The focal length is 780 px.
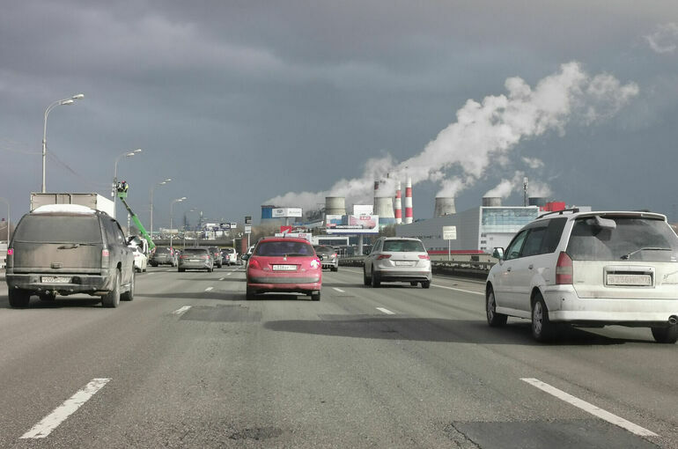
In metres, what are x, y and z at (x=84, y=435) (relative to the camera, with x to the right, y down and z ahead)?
(-1.67, 1.39, 5.12)

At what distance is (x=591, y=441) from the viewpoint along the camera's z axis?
16.5 ft

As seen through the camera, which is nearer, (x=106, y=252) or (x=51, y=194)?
(x=106, y=252)

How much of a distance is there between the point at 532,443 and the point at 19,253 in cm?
1258

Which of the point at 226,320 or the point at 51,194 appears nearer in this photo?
the point at 226,320

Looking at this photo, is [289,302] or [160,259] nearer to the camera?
[289,302]

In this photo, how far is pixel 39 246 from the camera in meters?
15.1

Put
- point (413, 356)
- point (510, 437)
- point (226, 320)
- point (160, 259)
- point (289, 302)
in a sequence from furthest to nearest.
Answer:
point (160, 259)
point (289, 302)
point (226, 320)
point (413, 356)
point (510, 437)

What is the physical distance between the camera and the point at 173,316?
45.6ft

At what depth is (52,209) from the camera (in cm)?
1552

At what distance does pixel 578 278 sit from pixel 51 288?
33.3 ft

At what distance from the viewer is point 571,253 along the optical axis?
9.78m

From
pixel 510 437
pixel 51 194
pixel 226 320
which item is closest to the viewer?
pixel 510 437

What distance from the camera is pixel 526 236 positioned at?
451 inches

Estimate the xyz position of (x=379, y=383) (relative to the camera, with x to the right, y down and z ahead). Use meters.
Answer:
(0.37, 1.45, 7.10)

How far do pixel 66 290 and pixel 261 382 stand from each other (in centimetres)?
930

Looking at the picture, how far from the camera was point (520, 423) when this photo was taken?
5520 millimetres

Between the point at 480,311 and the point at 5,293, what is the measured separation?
1300cm

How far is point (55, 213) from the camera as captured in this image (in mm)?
15391

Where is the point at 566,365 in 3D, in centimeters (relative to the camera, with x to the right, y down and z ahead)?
(246, 153, 841)

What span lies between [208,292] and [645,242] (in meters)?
14.3

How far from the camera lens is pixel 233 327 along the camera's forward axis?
12047 mm

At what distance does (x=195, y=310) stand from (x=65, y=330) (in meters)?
3.98
